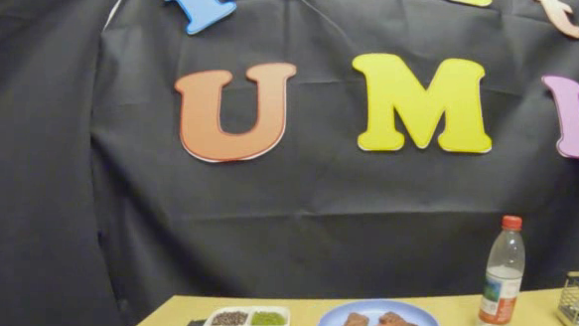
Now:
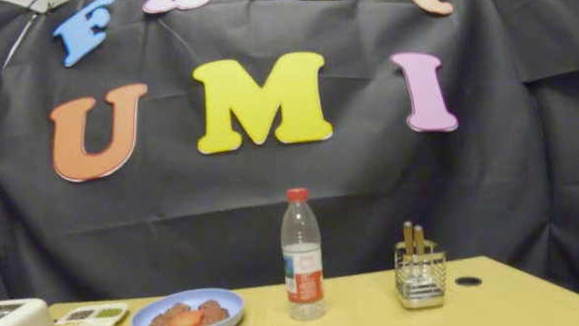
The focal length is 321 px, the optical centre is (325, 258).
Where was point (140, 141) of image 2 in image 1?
[290, 127]
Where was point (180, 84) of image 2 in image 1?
[334, 71]
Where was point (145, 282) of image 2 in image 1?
[287, 280]
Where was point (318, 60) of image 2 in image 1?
[479, 70]
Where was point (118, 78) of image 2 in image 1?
[258, 54]
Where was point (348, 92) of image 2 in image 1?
[504, 108]
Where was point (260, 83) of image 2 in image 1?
[424, 85]
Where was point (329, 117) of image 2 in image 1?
[489, 131]
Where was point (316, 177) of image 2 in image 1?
[474, 190]
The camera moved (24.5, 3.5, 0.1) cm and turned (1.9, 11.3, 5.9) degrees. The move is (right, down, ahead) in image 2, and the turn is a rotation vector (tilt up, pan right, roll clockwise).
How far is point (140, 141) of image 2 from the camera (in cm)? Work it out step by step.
In image 1: (290, 127)
Lens distortion: too large to triangulate
Depth by eye ≈ 71.5 cm
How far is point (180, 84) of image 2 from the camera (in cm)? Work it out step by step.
In image 1: (334, 71)
Lens distortion: too large to triangulate
Depth by eye ≈ 70.2 cm
